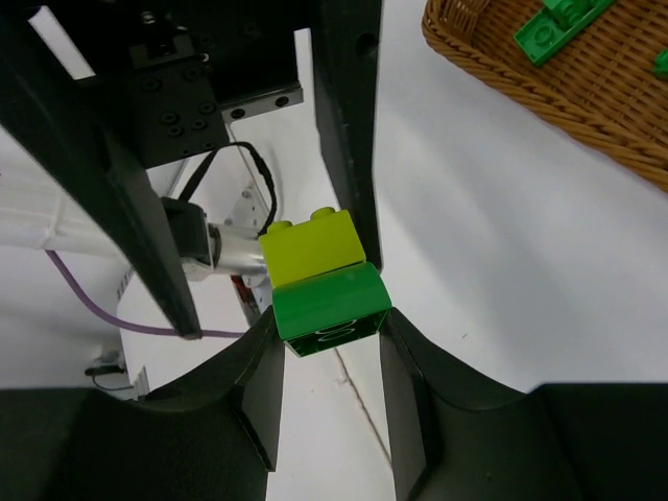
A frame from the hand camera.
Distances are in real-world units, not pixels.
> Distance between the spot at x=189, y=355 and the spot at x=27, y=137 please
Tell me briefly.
Estimated: 678 millimetres.
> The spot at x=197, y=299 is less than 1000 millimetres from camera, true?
yes
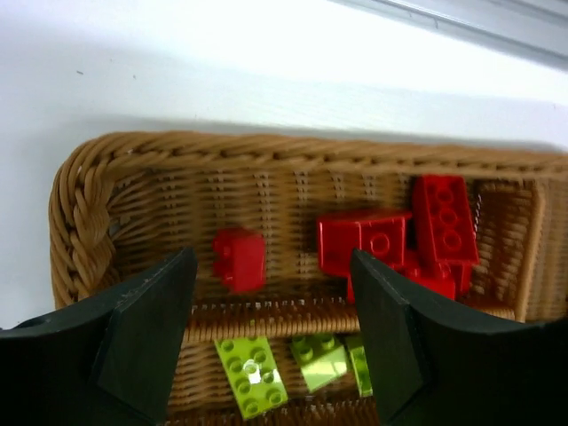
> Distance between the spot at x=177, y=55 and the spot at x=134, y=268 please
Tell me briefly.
Estimated: 134 millimetres.
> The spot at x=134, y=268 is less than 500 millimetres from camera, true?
yes
